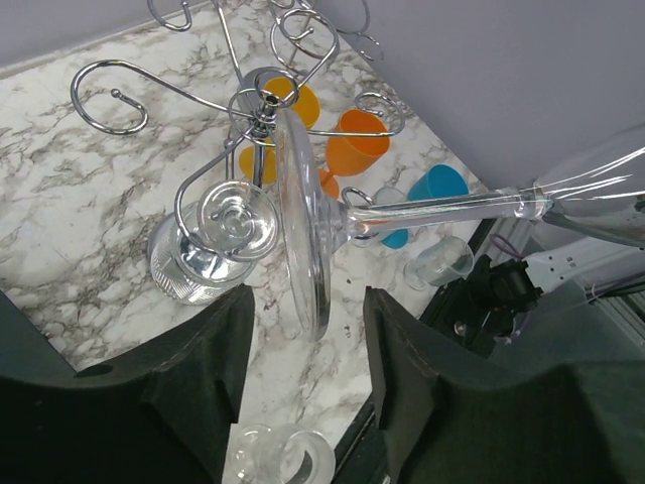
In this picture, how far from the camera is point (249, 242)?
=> It's about 25.5 cm away.
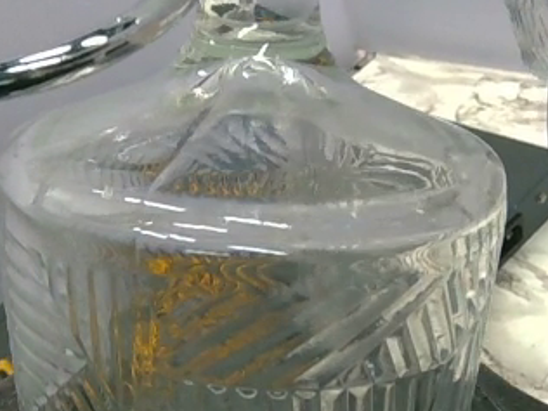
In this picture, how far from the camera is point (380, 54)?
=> It's about 76.9 cm away.
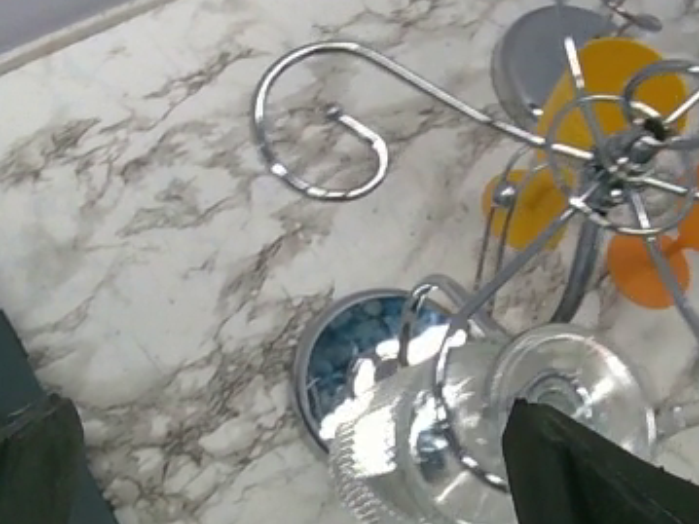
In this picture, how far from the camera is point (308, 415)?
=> It's about 52.3 cm away.
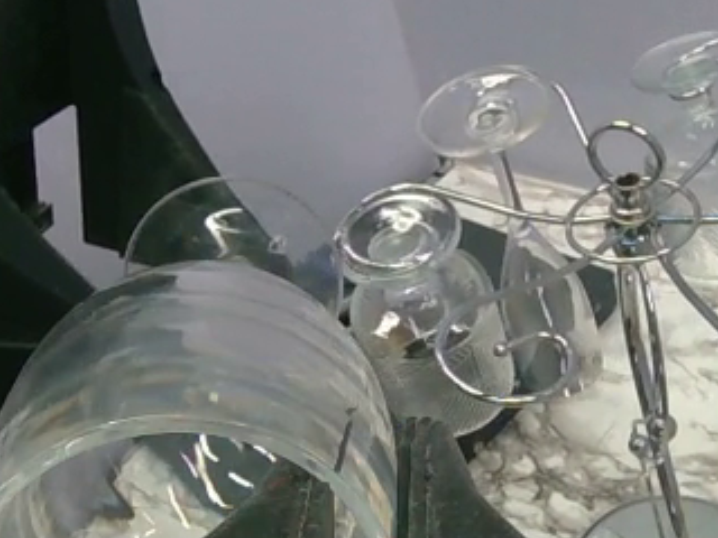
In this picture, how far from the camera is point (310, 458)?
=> It's about 12.4 cm away.
